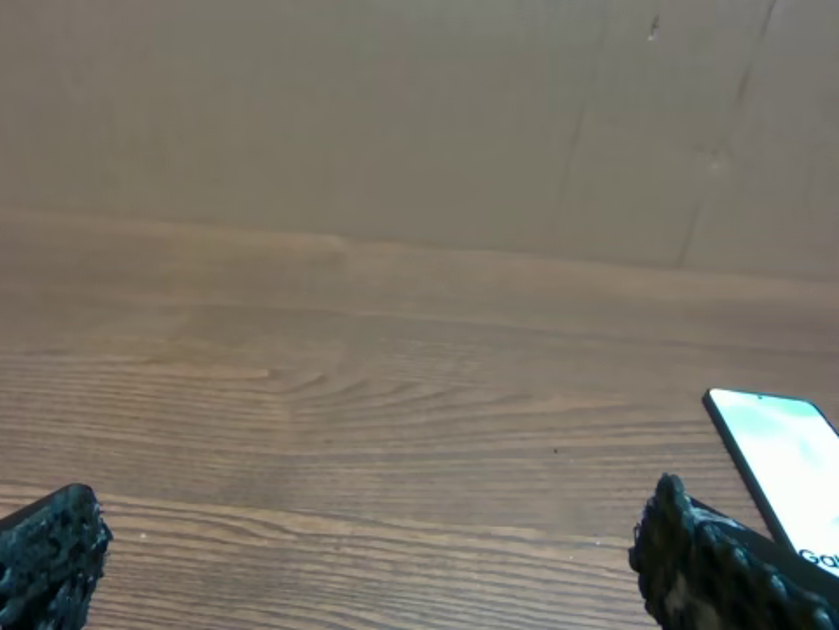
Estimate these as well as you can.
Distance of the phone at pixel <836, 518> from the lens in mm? 314
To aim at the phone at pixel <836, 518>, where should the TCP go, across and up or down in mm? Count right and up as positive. 255, -168
